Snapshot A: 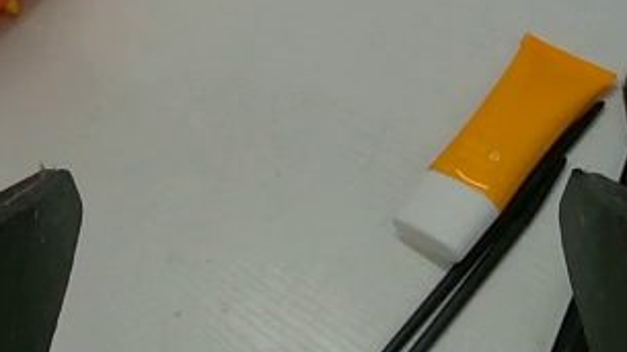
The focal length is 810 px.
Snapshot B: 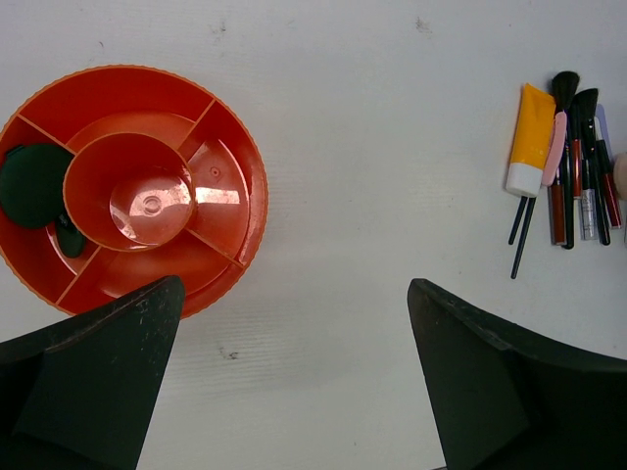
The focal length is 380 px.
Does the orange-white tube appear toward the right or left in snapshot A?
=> right
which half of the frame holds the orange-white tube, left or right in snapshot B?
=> right
